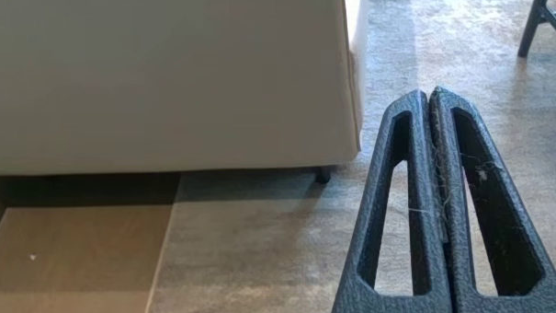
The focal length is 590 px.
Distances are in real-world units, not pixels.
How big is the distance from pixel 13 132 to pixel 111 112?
214mm

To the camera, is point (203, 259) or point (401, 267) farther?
point (203, 259)

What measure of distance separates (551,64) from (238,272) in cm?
94.6

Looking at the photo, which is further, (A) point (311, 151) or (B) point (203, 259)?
(B) point (203, 259)

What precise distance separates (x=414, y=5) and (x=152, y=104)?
35.72 inches

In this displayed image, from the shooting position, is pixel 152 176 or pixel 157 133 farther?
pixel 152 176

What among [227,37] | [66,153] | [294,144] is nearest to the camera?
[227,37]

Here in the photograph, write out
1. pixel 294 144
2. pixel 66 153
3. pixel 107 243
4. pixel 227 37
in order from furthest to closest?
pixel 107 243
pixel 66 153
pixel 294 144
pixel 227 37

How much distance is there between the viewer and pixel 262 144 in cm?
118.8

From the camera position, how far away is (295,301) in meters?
1.204

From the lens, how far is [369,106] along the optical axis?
148.2 cm

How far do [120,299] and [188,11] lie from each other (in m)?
0.645

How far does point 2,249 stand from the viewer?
1.436 metres

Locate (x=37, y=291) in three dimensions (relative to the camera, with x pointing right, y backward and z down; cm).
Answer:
(-49.0, -134.9, 27.9)

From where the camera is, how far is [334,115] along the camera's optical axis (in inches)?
43.32

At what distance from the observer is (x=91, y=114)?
117.1 centimetres

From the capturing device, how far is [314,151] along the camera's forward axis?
1187 millimetres

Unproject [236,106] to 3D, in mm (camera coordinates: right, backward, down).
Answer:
(-71, -1107, -91)

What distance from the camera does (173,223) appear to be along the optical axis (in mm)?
1378

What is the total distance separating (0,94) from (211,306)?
0.552 metres

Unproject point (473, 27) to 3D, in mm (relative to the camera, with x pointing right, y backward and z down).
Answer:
(550, -1599, -363)

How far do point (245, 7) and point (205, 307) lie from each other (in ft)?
2.031

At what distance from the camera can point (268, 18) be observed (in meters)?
0.940
